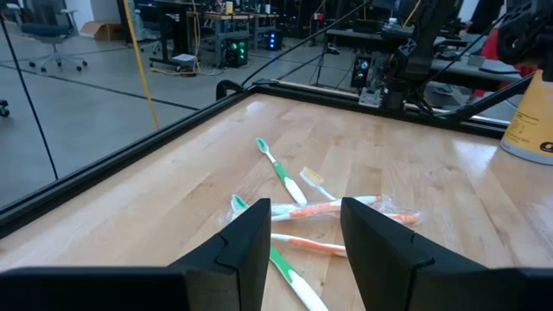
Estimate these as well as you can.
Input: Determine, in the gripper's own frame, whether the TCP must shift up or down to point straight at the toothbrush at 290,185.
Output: down
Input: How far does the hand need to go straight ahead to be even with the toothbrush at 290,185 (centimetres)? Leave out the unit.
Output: 25.4
